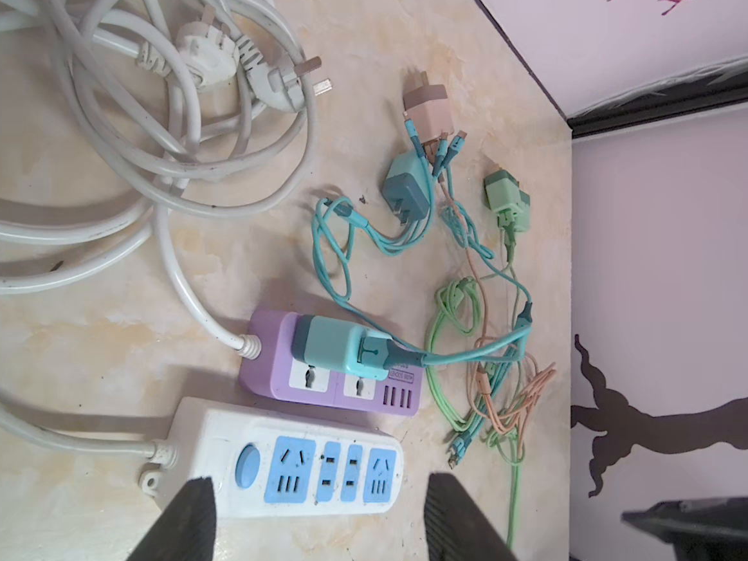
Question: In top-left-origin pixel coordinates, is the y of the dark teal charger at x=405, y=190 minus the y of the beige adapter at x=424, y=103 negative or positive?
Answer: positive

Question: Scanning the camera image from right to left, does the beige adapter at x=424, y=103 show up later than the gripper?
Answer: no

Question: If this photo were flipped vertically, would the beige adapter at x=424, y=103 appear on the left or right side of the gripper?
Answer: right

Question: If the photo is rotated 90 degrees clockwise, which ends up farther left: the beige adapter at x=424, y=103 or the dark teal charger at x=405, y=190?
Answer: the dark teal charger

